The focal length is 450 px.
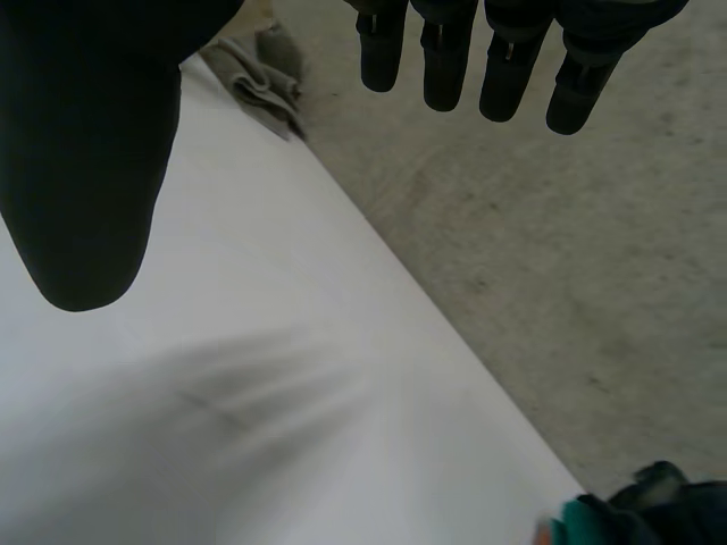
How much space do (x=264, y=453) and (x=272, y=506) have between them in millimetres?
29

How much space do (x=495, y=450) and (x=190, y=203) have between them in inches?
15.65

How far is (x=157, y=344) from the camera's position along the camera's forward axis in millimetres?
248

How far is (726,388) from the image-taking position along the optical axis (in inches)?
21.52

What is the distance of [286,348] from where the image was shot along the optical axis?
33.3 cm

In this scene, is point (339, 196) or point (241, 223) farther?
point (339, 196)

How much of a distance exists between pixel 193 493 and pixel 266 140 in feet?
1.786

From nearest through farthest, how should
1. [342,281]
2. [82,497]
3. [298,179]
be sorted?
[82,497]
[342,281]
[298,179]

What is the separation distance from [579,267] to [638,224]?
0.091m

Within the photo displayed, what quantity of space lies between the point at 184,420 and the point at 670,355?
60.1cm

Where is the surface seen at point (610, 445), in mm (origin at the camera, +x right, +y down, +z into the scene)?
(341, 240, 602)

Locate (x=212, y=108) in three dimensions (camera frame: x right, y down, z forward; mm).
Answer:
(-189, -207, 576)

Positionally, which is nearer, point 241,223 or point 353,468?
point 353,468

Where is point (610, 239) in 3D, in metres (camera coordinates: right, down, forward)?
(0.341, -0.040, 0.605)

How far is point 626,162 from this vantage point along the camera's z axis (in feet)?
1.957

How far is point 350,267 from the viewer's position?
1.784 ft

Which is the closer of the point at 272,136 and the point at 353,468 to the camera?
the point at 353,468

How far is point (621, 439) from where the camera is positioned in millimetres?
596

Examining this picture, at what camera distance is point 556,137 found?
2.085 feet

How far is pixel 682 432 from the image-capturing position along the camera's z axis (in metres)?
0.566

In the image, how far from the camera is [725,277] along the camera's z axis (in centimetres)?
54.8

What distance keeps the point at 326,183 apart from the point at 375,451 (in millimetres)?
506

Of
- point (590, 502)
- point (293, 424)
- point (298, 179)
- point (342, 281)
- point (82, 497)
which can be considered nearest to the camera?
point (82, 497)
